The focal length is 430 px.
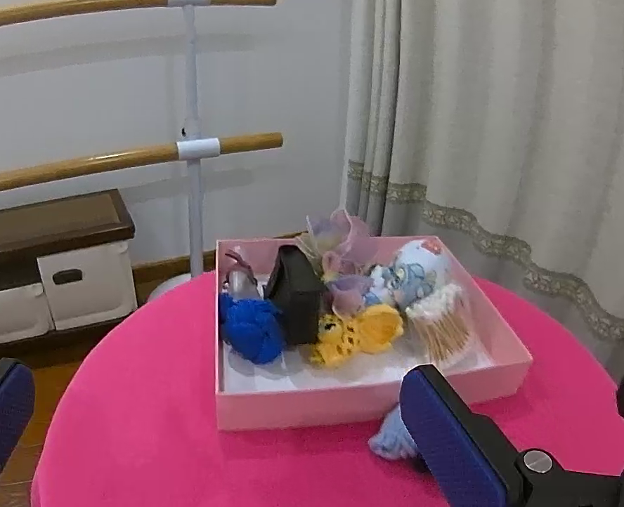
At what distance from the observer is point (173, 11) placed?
131.6 centimetres

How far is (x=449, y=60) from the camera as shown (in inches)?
51.16

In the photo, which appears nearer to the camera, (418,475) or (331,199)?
(418,475)

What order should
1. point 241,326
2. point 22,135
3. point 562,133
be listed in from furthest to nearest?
point 22,135, point 562,133, point 241,326

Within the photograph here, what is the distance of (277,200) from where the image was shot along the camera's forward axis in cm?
198.4

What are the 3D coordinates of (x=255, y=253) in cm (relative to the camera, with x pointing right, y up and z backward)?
(-6.8, 0.0, -52.7)

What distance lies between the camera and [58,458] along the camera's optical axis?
273mm

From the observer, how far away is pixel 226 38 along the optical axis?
4.920 feet

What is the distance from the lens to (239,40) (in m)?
1.532

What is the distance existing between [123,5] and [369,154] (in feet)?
3.524

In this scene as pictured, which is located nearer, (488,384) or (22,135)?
(488,384)

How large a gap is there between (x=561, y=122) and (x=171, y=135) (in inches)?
52.28

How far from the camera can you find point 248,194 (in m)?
1.891

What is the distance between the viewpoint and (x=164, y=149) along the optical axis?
1.224 metres

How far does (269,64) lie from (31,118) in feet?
3.075

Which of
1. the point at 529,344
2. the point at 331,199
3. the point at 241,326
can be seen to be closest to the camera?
the point at 241,326

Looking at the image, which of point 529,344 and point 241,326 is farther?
point 529,344

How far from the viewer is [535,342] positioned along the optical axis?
0.471 metres

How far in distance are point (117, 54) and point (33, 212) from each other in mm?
632

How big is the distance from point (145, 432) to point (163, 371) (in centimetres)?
7.2

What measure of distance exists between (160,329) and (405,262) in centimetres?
25.6

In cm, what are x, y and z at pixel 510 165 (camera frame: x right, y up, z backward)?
(60.7, 24.7, -121.2)

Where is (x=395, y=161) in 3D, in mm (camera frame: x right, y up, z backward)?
(323, 337, -1617)
